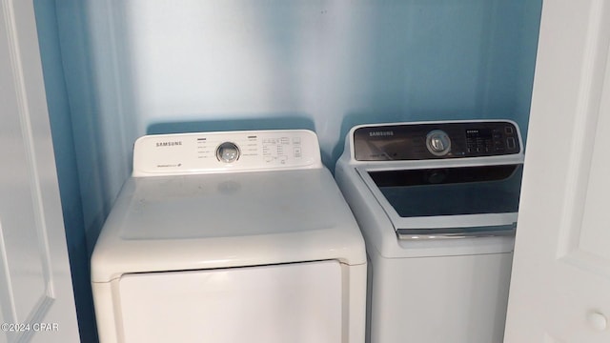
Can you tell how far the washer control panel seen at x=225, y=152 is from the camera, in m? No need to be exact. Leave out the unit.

2.9

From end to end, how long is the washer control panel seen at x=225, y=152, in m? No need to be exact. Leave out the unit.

0.7

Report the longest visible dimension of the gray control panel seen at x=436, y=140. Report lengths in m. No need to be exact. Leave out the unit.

0.6

